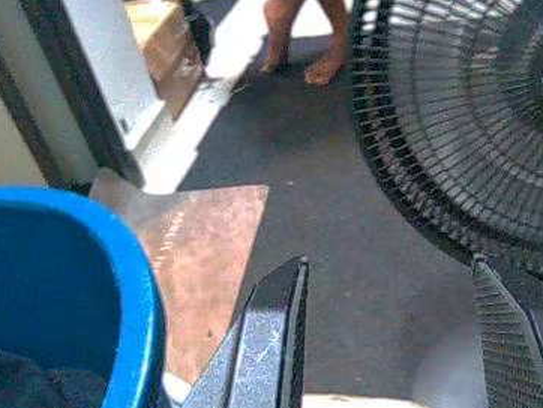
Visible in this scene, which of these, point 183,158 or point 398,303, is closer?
point 398,303

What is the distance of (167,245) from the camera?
114.8 cm

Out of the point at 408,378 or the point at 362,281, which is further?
the point at 362,281

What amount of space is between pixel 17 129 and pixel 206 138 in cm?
45.9

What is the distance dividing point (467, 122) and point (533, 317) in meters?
0.38

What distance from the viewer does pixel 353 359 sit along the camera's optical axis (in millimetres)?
853

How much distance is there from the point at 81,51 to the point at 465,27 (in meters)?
0.92

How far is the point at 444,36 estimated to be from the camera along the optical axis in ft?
1.40

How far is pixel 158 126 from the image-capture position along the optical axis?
1411mm

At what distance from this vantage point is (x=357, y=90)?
0.47m

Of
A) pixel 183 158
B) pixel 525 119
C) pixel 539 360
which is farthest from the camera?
pixel 183 158

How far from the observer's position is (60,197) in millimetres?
338

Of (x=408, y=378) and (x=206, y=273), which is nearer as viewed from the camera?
(x=408, y=378)

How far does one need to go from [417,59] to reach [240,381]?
40.2 centimetres

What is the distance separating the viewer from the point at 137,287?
0.26 metres

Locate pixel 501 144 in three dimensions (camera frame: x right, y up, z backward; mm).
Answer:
(172, 44, -440)

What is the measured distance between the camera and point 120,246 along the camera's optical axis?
29.4cm

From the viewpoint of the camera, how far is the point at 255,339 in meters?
0.08

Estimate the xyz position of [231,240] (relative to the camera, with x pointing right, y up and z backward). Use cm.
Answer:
(-6.9, -6.6, -111.7)

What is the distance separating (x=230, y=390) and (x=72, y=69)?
1.19 metres

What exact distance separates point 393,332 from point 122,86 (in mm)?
781

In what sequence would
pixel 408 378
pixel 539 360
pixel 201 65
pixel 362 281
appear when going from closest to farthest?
pixel 539 360 → pixel 408 378 → pixel 362 281 → pixel 201 65

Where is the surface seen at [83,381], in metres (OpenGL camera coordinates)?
(-0.114, -0.109, -0.388)
